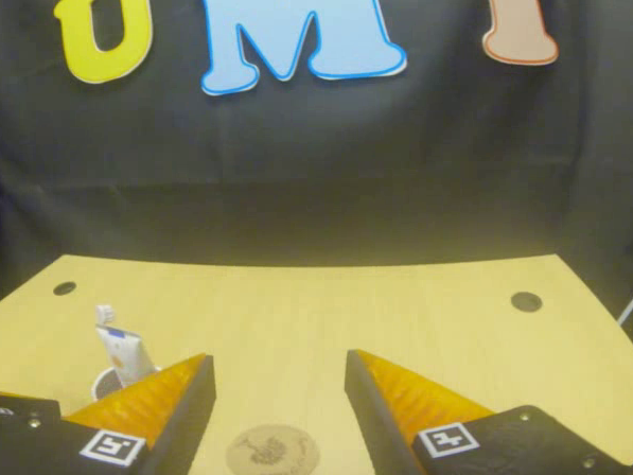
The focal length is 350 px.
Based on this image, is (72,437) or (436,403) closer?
(72,437)

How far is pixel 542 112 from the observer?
0.419 m

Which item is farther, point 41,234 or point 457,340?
point 41,234

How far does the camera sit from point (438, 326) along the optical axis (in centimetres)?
43.5

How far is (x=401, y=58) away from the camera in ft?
1.378

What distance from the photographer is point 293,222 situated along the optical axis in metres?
0.596

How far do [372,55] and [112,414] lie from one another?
1.723 ft

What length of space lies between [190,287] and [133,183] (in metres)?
0.288

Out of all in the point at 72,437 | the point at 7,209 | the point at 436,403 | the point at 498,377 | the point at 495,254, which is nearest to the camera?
the point at 72,437

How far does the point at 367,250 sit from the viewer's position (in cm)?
59.2

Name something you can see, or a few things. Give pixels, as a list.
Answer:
- coaster (274,454)

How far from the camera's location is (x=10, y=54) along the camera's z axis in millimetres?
504

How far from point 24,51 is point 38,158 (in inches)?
13.65

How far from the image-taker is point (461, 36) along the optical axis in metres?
0.383

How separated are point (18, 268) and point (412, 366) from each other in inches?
45.82

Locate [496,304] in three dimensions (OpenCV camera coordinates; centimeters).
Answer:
(27.0, 11.6, 45.0)

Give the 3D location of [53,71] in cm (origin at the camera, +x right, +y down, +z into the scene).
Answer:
(-60.8, -43.8, 53.2)

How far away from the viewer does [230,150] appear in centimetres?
56.3
